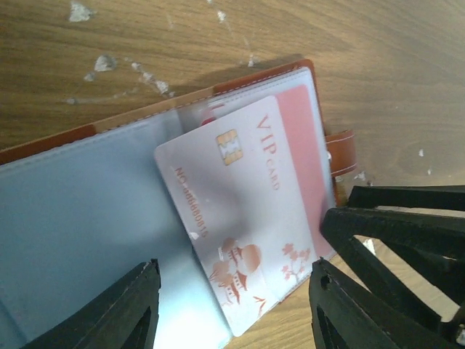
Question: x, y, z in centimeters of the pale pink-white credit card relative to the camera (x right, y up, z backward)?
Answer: 0.5, 0.1, -10.7

